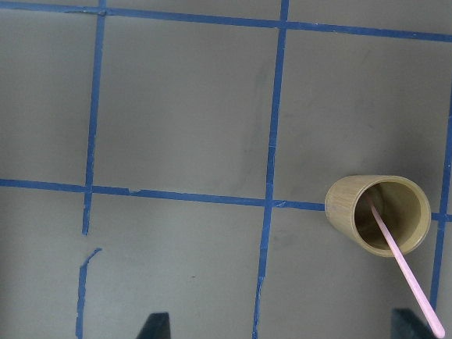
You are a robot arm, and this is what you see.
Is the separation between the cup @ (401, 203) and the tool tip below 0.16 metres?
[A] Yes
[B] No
[B] No
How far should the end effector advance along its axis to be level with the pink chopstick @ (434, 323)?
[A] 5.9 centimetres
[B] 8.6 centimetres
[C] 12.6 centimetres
[C] 12.6 centimetres
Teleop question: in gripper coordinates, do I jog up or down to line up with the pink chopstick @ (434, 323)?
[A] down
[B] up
[A] down
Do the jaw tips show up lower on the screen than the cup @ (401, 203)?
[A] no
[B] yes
[B] yes
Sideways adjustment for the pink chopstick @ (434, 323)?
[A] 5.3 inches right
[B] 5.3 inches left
[A] 5.3 inches right
